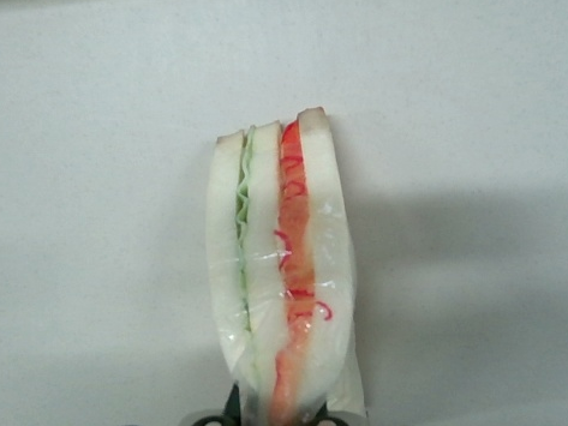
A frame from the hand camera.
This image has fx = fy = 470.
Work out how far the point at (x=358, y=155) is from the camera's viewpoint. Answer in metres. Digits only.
0.202
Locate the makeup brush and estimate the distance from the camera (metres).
Not in the image
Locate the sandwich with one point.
(x=280, y=259)
